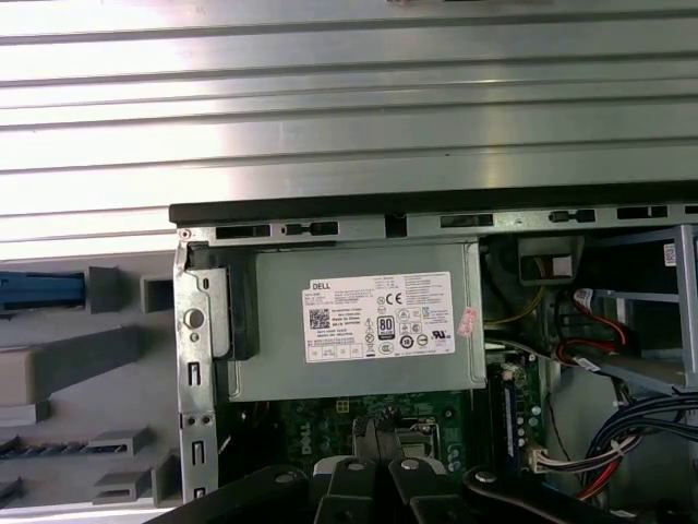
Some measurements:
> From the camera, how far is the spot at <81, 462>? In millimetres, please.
364 millimetres
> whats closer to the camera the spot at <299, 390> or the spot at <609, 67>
The spot at <299, 390>
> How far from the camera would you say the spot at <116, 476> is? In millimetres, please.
358 millimetres
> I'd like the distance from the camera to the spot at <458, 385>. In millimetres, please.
223 millimetres
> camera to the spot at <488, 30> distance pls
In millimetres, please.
391 millimetres
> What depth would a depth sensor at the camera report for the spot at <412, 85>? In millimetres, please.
388 millimetres
